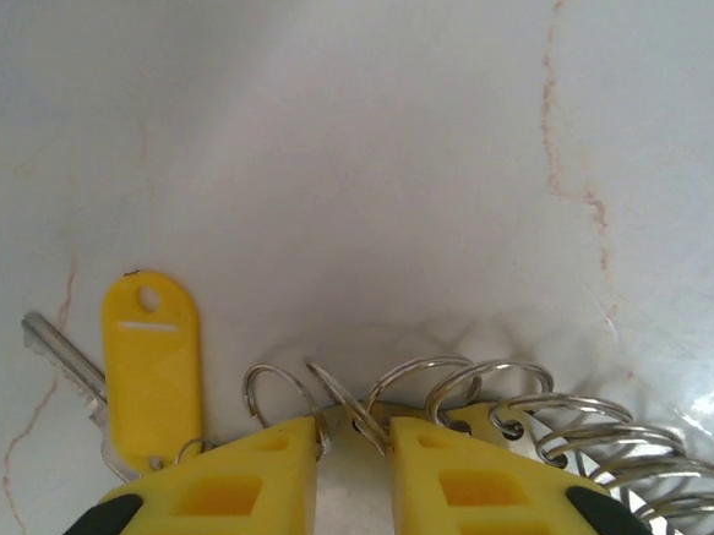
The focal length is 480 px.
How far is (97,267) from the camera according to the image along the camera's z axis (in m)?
0.106

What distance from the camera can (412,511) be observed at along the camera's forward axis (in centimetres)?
6.7

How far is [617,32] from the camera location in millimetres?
76

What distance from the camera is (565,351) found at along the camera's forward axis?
9.1 cm

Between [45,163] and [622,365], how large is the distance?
0.407 ft

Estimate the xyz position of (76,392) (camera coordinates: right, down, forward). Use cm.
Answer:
(-6.9, 3.1, 11.6)

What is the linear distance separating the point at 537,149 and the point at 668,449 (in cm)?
6.2

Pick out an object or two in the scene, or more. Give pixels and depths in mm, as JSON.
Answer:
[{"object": "yellow key", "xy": [151, 367], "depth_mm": 105}]

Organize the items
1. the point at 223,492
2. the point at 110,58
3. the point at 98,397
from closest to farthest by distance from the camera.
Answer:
the point at 223,492 < the point at 110,58 < the point at 98,397

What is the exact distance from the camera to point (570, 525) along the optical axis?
2.29 inches

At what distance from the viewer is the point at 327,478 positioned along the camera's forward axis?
10.8cm

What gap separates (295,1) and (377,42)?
0.054ft

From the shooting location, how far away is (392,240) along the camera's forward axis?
0.092 metres

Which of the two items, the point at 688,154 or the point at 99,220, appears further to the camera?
the point at 99,220

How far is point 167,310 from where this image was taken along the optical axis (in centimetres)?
10.2

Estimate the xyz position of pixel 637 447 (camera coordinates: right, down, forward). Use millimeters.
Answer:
(54, 34, 93)

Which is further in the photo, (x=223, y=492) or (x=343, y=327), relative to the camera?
(x=343, y=327)

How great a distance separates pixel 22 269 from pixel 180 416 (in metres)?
0.051
